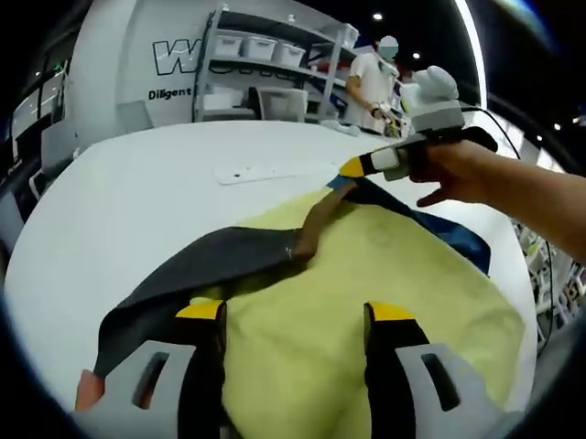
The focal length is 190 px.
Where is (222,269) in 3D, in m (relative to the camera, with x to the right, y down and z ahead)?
(-0.053, 0.035, 0.126)

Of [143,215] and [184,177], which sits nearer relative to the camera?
[143,215]

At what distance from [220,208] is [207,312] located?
146 mm

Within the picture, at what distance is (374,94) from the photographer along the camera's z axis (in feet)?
3.772

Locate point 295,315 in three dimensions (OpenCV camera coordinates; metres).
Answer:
(-0.001, 0.066, 0.122)

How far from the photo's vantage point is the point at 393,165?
0.642 ft

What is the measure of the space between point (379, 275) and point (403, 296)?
3.1 cm

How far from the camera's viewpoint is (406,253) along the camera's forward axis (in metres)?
0.190

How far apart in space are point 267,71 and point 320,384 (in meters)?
2.870

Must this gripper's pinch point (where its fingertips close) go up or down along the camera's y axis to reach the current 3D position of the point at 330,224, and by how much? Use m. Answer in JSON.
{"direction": "up", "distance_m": 0.045}

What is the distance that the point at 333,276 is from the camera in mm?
157

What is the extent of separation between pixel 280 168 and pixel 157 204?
217 mm

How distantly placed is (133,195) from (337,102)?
11.467 ft

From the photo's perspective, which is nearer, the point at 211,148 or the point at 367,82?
the point at 211,148

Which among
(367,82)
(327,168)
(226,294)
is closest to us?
(226,294)

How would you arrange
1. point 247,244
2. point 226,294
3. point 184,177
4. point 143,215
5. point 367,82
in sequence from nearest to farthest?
1. point 226,294
2. point 247,244
3. point 143,215
4. point 184,177
5. point 367,82

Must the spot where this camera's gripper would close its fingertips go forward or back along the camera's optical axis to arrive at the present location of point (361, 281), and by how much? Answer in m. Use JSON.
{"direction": "forward", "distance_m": 0.032}

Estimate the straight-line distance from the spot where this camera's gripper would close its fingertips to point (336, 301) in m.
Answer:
0.036

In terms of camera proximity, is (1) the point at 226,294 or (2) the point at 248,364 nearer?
(2) the point at 248,364

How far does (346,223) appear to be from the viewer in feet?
0.729

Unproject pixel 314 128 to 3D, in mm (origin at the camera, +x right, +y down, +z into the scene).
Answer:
(83, -435, 859)

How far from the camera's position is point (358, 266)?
171 mm

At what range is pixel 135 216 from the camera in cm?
17.0

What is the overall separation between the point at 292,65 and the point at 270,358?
232.8 cm

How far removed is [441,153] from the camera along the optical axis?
154mm

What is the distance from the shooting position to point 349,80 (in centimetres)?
114.6

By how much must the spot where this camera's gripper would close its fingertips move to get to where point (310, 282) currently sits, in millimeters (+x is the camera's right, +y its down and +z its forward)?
(13, -1, 25)
